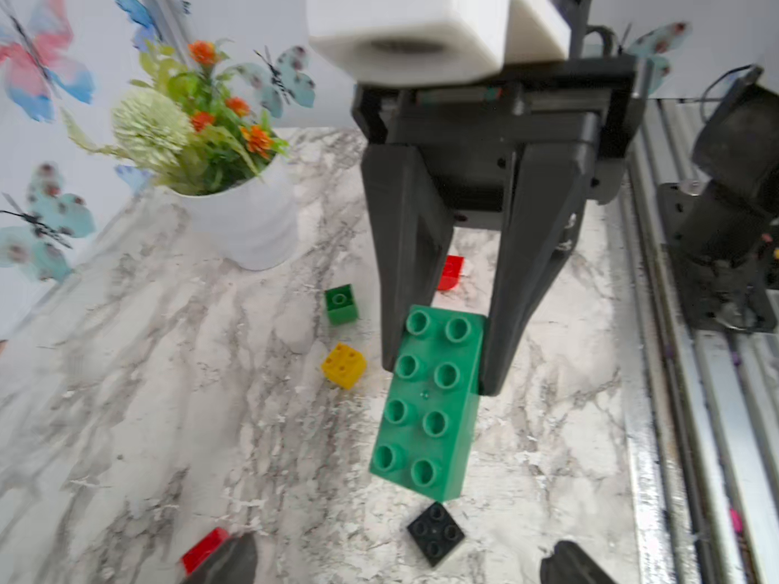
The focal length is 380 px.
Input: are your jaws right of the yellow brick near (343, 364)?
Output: Yes.
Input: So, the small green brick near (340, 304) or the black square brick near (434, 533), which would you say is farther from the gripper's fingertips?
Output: small green brick
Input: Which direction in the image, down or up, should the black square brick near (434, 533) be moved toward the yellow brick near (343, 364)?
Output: up
